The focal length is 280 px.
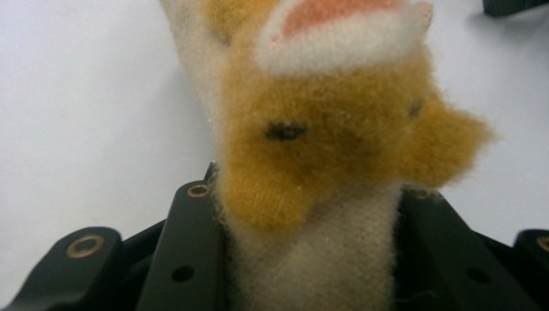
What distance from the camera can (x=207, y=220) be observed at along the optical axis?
70 mm

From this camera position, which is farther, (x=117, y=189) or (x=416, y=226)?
(x=117, y=189)

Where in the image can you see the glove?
(337, 130)

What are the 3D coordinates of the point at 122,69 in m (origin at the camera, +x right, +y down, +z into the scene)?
(-0.086, -0.049, 0.158)

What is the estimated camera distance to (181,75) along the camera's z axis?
15.8cm

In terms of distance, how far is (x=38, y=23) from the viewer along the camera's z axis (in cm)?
16.3

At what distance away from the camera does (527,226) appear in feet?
0.473

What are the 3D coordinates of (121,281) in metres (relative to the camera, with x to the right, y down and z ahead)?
(-0.034, 0.028, 0.062)

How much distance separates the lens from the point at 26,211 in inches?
5.31

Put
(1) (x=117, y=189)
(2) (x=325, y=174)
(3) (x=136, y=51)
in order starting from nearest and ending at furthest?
(2) (x=325, y=174)
(1) (x=117, y=189)
(3) (x=136, y=51)

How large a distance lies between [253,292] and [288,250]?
1.4 centimetres

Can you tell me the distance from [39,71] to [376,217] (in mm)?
189

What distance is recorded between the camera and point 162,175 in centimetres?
14.2

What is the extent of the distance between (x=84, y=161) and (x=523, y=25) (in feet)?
0.897

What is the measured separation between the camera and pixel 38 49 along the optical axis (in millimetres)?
159

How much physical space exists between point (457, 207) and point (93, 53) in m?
0.217

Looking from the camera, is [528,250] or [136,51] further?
[136,51]

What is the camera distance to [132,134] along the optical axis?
0.148 meters
